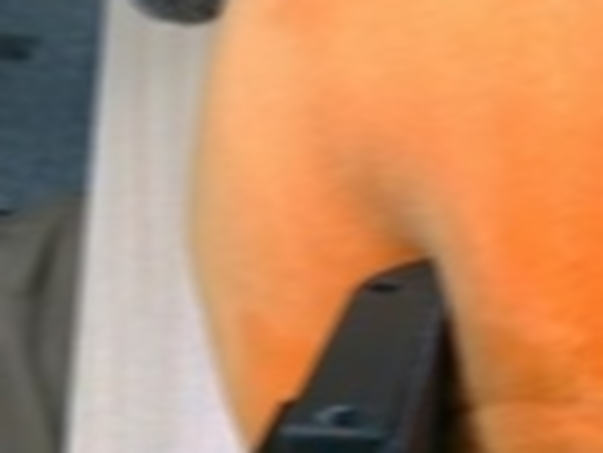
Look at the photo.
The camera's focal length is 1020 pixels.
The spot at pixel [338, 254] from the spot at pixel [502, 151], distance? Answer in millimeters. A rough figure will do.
About 22 mm
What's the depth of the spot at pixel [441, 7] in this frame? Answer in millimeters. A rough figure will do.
About 89 mm
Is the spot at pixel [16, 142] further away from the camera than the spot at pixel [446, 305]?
Yes
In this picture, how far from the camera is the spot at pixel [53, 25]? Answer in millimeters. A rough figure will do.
About 1403 mm
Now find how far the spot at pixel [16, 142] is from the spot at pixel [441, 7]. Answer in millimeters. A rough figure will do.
About 1248 mm
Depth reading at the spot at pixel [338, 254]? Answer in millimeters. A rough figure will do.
About 99 mm
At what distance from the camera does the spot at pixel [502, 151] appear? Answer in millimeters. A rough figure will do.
About 84 mm
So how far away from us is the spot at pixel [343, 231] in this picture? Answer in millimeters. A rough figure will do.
About 98 mm
